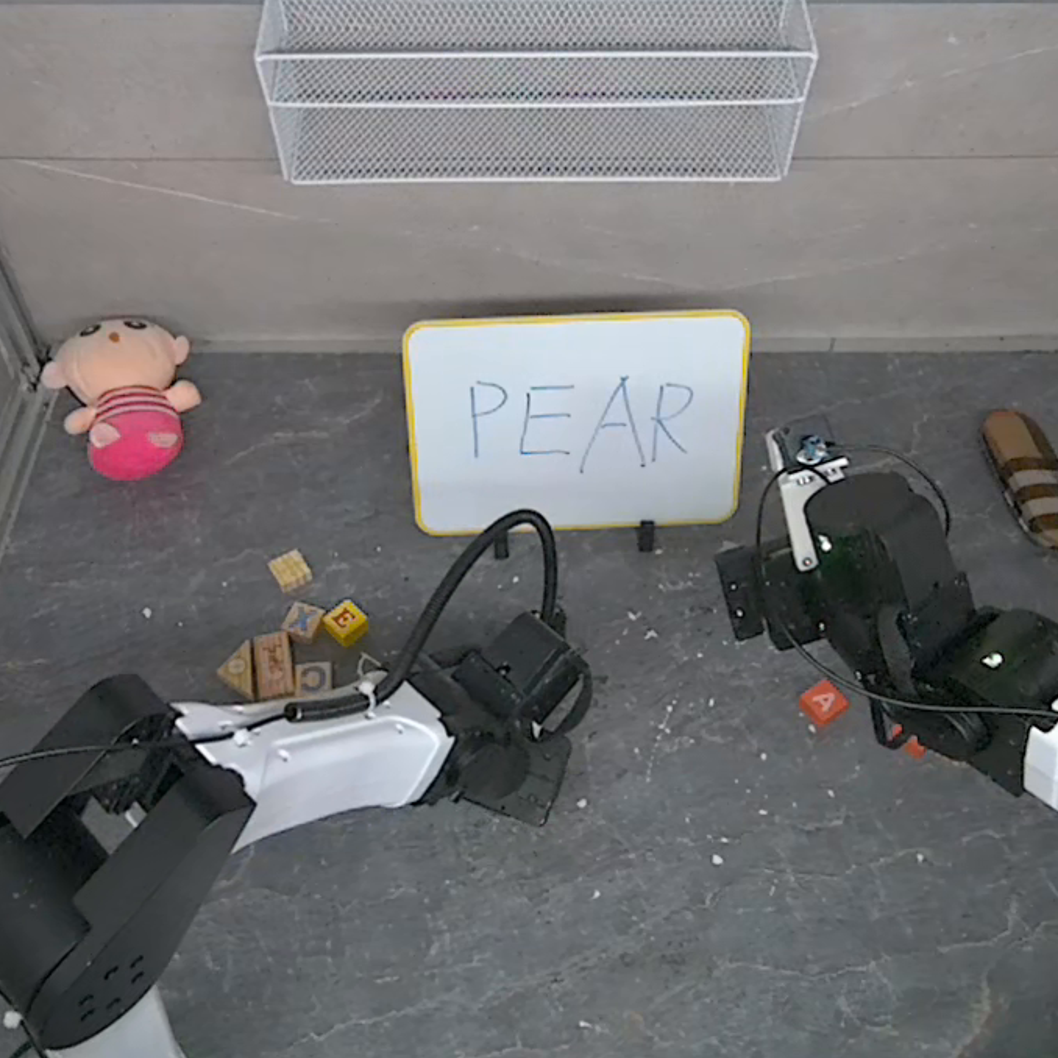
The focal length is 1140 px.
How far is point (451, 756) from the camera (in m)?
0.651
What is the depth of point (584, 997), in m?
0.823
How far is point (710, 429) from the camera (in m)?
1.019
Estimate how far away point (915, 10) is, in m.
0.983
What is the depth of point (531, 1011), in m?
0.815
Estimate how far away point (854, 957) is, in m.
0.840
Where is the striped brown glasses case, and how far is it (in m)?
(1040, 492), 1.079 m
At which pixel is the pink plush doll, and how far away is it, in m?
(122, 376), 1.116 m
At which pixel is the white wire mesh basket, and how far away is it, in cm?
(344, 102), 95.6 cm
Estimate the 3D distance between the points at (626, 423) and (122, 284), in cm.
57.2
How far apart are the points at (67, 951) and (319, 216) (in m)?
0.808
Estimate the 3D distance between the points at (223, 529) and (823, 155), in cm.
67.4
